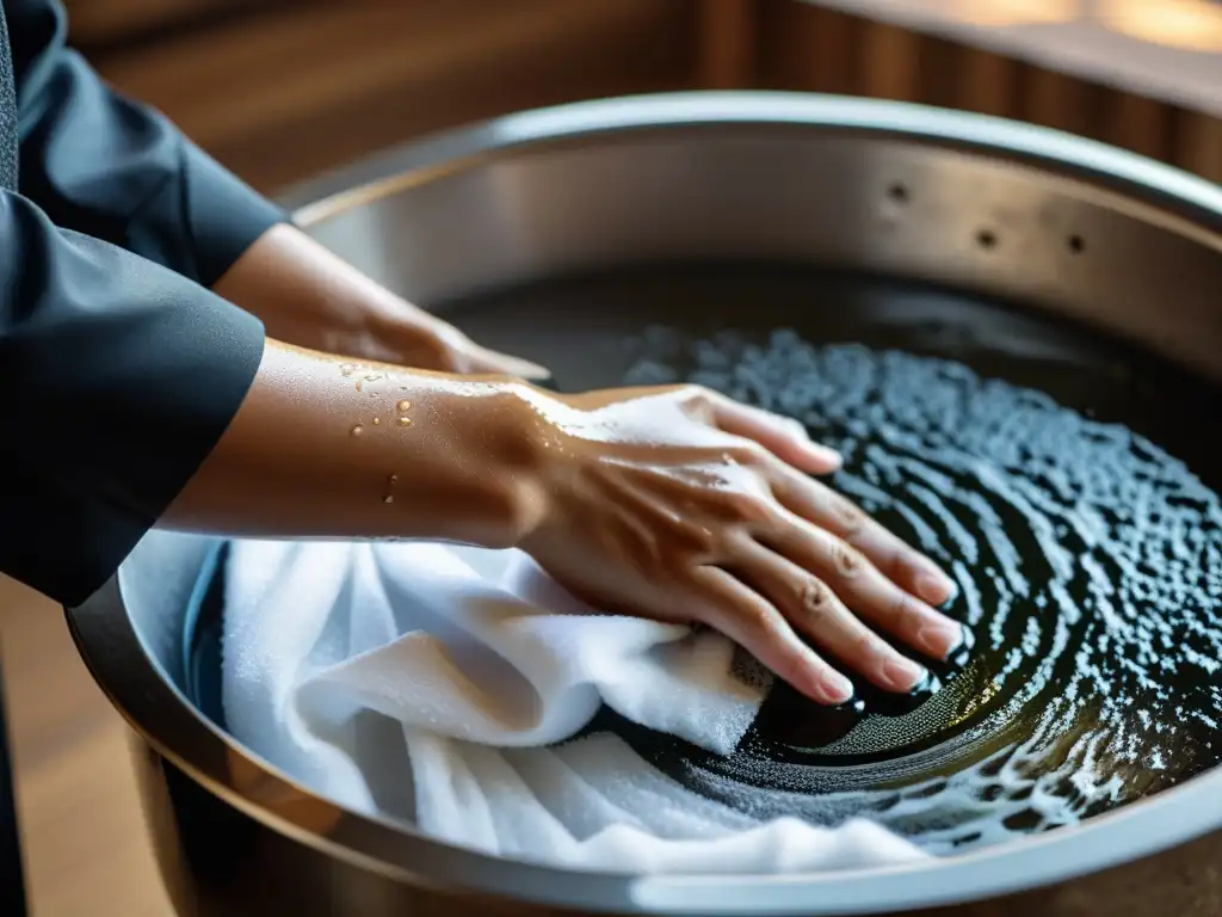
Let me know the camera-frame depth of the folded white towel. 85.4 centimetres
